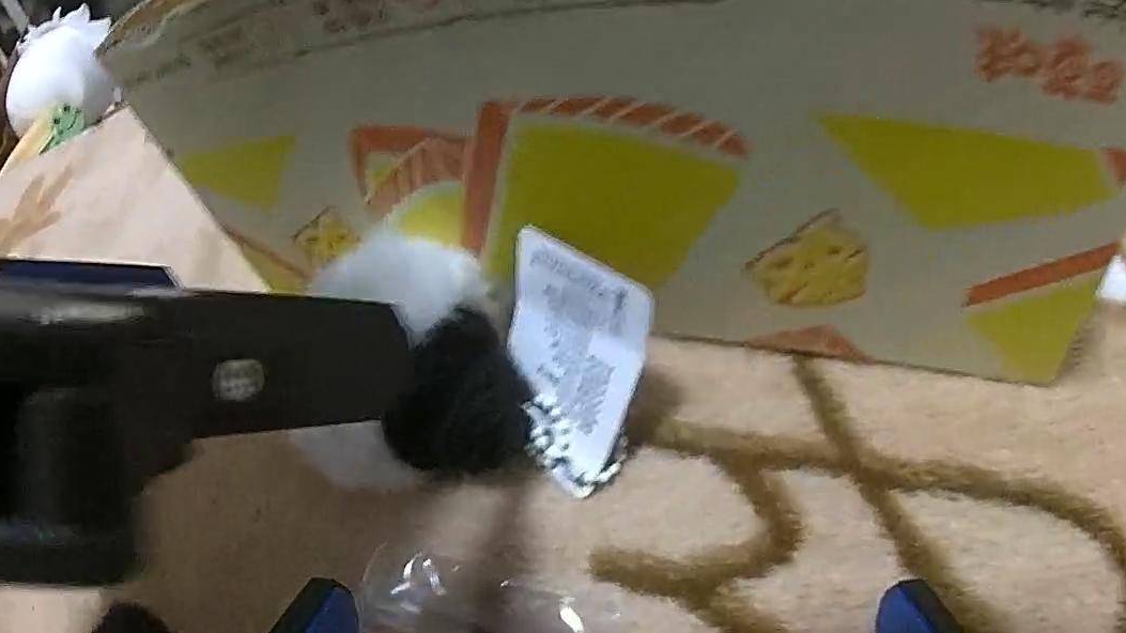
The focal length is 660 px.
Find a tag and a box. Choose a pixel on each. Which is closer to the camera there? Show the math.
Tag: pixel (581, 321), depth ≈ 14.0 cm
Box: pixel (866, 118), depth ≈ 9.2 cm
Depths: 9.2 < 14.0
Closer: box
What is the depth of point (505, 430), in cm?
13.8
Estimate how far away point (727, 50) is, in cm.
8.9
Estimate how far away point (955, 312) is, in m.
0.12
